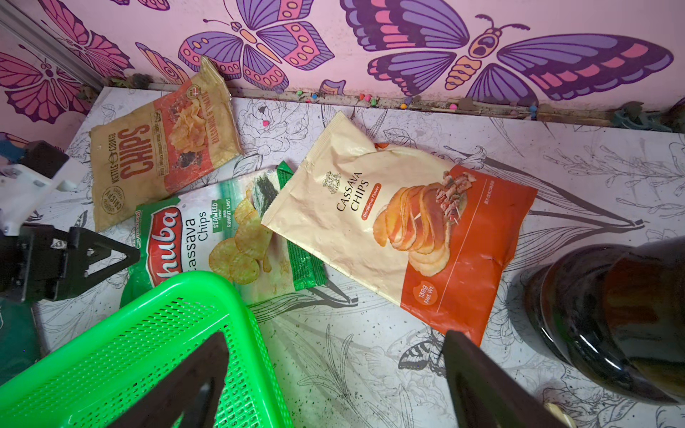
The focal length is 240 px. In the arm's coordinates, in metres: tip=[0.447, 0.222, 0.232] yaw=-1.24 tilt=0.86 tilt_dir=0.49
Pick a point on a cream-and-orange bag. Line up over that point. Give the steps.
Cream-and-orange bag: at (407, 220)
Going straight down, the gripper lands at: (369, 324)
Offset right in the picture ≈ 0.054 m
Offset up in the picture ≈ 0.116 m
Picture right, in the arm's axes = (cos(yaw), sin(yaw)) = (cos(-1.24), sin(-1.24)) = (0.325, -0.946)
Picture up, in the arm's axes = (-sin(yaw), cos(yaw)) = (0.946, 0.325)
Move = offset right × picture right + offset up × picture up = 0.054 × (0.325, -0.946) + 0.116 × (0.946, 0.325) = (0.127, -0.013) m
New position = tip + move = (0.447, 0.222) + (0.127, -0.013) = (0.574, 0.209) m
Distance to move = √(0.127² + (-0.013)²) = 0.128 m
Lined up before moving (within 0.02 m)? 0.128 ≥ 0.02, so no
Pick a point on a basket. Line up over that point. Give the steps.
Basket: at (79, 388)
Going straight down, the gripper lands at: (369, 324)
Offset right in the picture ≈ -0.351 m
Offset up in the picture ≈ -0.070 m
Picture right, in the arm's axes = (cos(yaw), sin(yaw)) = (cos(-1.24), sin(-1.24)) = (0.325, -0.946)
Picture up, in the arm's axes = (-sin(yaw), cos(yaw)) = (0.946, 0.325)
Move = offset right × picture right + offset up × picture up = -0.351 × (0.325, -0.946) + (-0.070) × (0.946, 0.325) = (-0.180, 0.309) m
New position = tip + move = (0.447, 0.222) + (-0.180, 0.309) = (0.267, 0.531) m
Distance to move = √((-0.180)² + 0.309²) = 0.358 m
Lined up before moving (within 0.02 m)? 0.358 ≥ 0.02, so no
